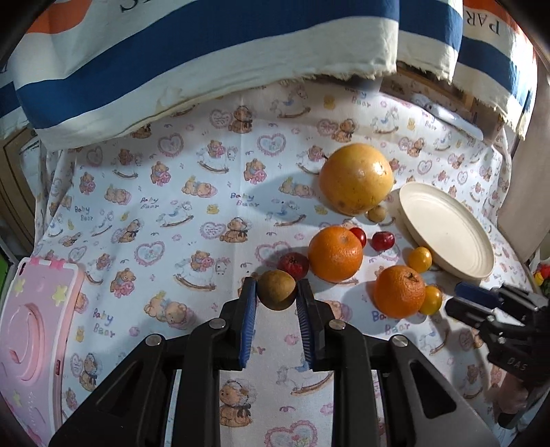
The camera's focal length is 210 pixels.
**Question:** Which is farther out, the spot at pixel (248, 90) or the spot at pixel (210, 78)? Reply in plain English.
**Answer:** Seen from the camera, of the spot at pixel (248, 90) and the spot at pixel (210, 78) the further one is the spot at pixel (248, 90).

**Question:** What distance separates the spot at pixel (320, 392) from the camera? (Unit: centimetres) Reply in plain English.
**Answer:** The spot at pixel (320, 392) lies at roughly 11.7 centimetres from the camera.

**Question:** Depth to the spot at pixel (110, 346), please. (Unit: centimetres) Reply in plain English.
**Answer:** Relative to the camera, the spot at pixel (110, 346) sits at a depth of 11.9 centimetres.

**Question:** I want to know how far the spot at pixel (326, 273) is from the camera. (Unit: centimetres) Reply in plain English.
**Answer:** The camera is separated from the spot at pixel (326, 273) by 16.9 centimetres.

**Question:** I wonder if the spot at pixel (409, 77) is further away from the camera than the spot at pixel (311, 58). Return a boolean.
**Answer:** True

